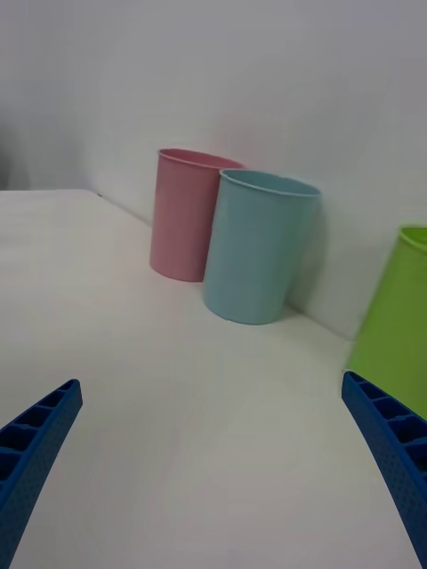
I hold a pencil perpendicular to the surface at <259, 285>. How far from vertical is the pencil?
about 90 degrees
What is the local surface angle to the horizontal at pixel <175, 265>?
about 88 degrees
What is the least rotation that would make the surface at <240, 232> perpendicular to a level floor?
about 3 degrees
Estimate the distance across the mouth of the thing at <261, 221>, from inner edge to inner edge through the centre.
about 5.9 inches
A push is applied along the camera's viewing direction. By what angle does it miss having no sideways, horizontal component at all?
about 64 degrees
